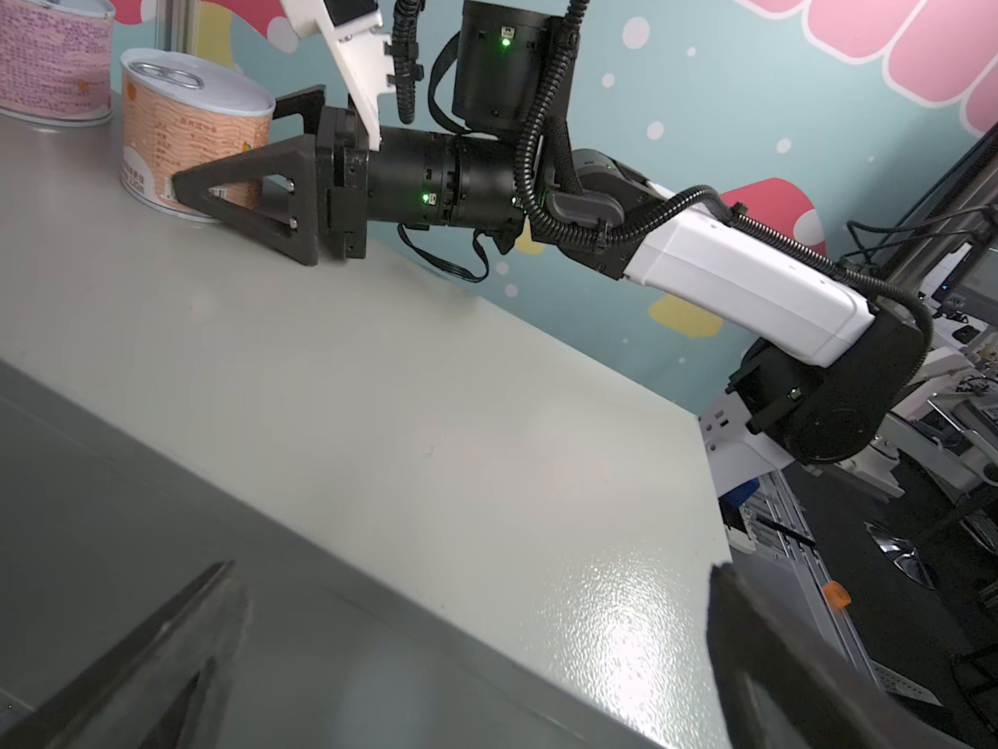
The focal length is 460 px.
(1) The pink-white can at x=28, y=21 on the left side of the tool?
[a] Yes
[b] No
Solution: [a] Yes
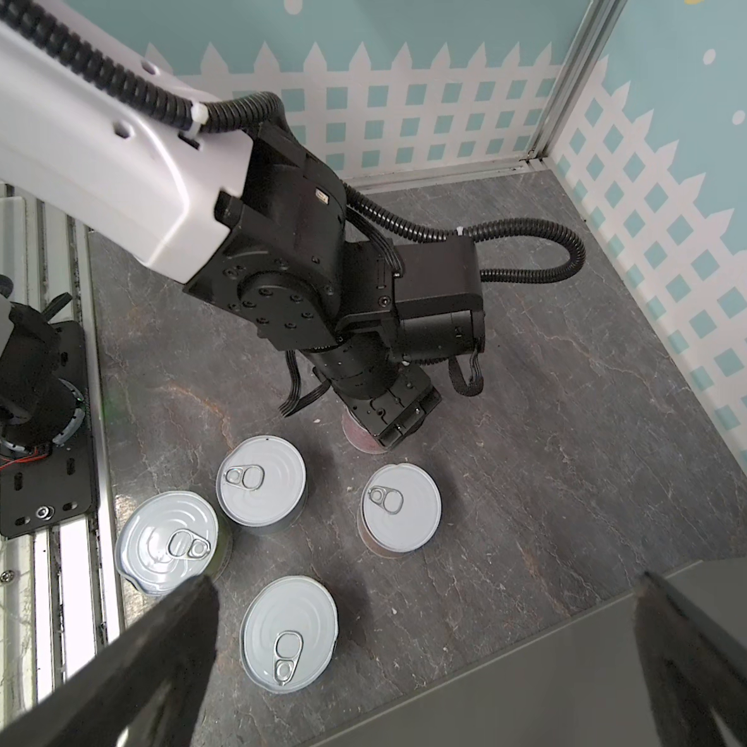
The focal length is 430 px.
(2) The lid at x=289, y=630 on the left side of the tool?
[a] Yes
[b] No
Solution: [a] Yes
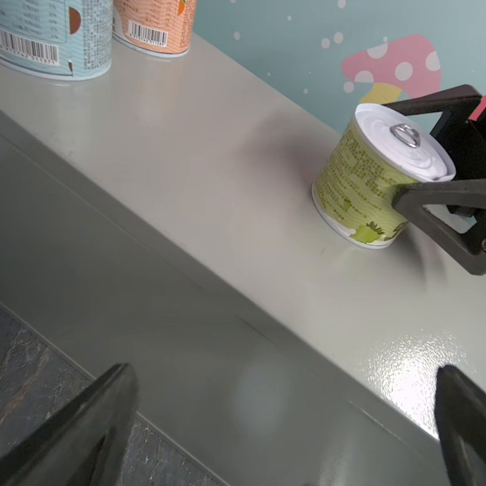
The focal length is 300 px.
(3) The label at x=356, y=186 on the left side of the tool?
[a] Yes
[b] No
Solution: [b] No
